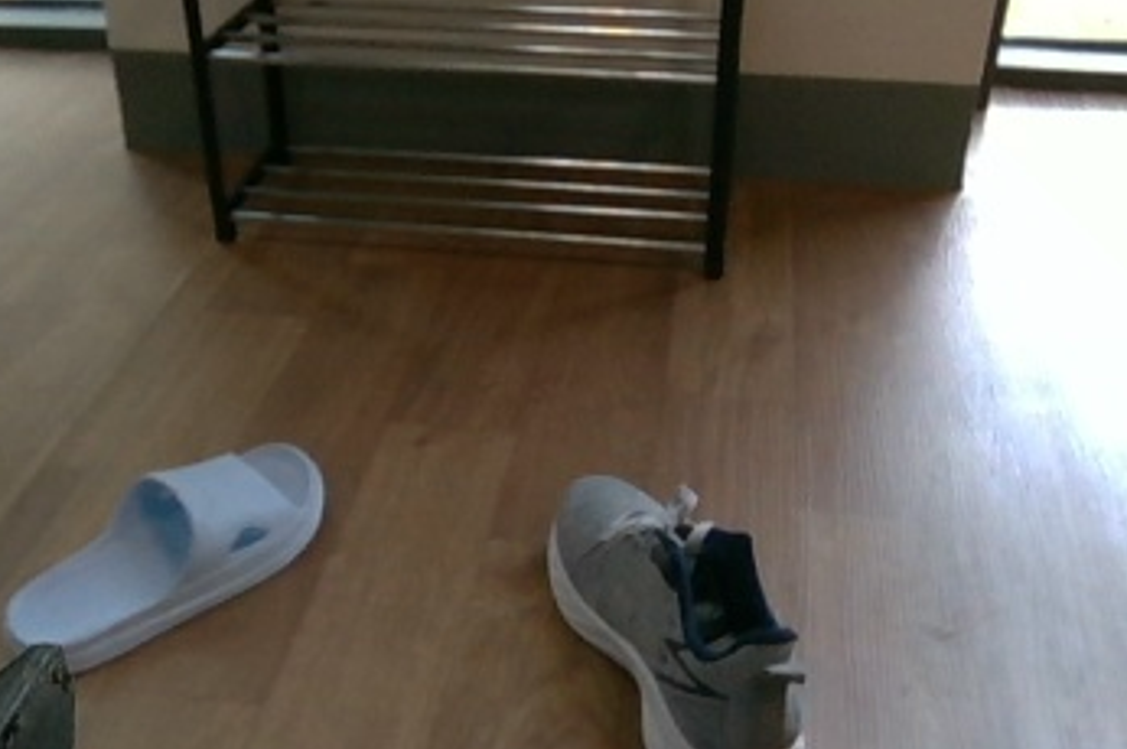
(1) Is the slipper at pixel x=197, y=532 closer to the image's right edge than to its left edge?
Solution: No.
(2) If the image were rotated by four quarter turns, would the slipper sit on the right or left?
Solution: Left.
